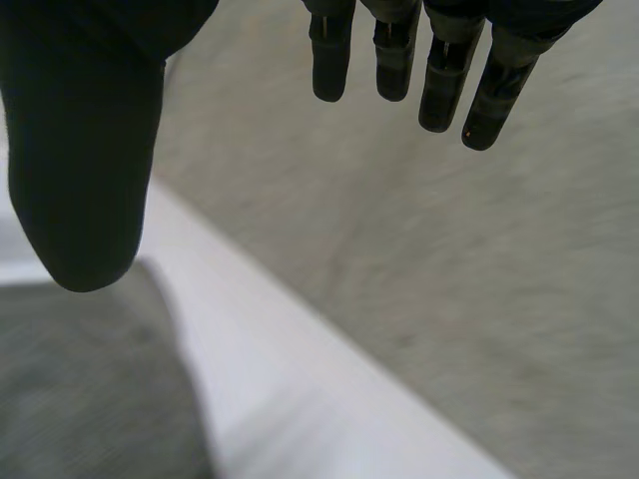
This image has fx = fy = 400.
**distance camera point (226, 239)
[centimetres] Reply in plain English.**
Seen from the camera, point (226, 239) lies at a depth of 85.9 cm.

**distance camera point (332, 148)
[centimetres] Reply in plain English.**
Seen from the camera, point (332, 148) lies at a depth of 75.6 cm.

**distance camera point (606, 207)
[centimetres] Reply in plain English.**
Seen from the camera, point (606, 207) lies at a depth of 57.5 cm.

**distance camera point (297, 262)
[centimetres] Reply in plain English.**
Seen from the camera, point (297, 262) lies at a depth of 79.8 cm.

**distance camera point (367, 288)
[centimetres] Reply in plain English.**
Seen from the camera, point (367, 288) lies at a depth of 73.6 cm.

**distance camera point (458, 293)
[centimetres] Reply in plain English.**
Seen from the camera, point (458, 293) lies at a depth of 66.8 cm.

